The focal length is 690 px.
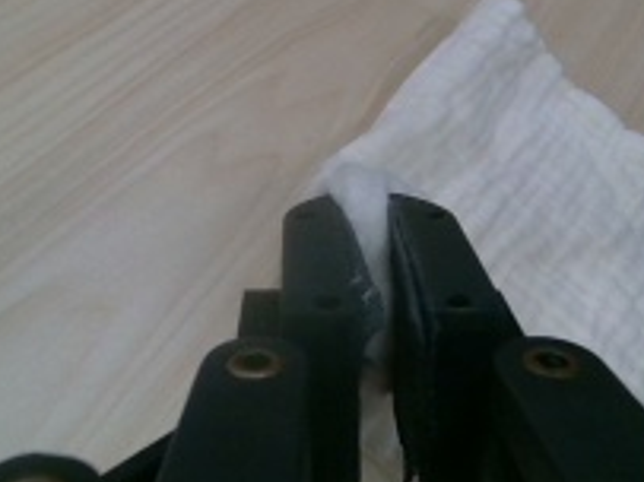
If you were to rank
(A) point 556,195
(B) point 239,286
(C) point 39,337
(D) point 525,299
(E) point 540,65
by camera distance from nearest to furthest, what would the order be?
(C) point 39,337 < (B) point 239,286 < (D) point 525,299 < (A) point 556,195 < (E) point 540,65

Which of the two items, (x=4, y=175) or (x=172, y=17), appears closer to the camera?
(x=4, y=175)

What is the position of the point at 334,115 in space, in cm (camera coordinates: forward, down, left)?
(26.5, -4.9, -0.5)

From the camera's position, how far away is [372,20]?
0.294 metres

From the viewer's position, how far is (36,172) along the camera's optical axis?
21.7cm

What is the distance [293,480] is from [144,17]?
0.235 m

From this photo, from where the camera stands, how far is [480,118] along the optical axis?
0.273 metres

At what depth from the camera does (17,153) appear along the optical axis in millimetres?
218

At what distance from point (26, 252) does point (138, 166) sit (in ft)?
0.151

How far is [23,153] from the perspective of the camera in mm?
218

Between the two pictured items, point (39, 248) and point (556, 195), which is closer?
point (39, 248)

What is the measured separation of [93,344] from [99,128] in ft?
0.246

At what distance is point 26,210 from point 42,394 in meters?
0.058

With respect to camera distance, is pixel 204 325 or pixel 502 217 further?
pixel 502 217

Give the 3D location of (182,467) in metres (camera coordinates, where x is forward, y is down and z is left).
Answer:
(0.058, 0.019, 0.012)

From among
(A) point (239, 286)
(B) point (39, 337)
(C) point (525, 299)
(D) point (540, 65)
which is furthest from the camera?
(D) point (540, 65)

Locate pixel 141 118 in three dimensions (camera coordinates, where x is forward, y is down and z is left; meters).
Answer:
(0.237, -0.043, 0.063)

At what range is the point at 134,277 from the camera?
0.214m

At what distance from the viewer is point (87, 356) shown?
0.655 feet

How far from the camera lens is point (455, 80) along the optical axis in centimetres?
26.8

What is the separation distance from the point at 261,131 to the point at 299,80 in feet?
0.101

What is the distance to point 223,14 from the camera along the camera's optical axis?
26.9 centimetres

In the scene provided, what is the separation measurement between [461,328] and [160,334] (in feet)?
0.497
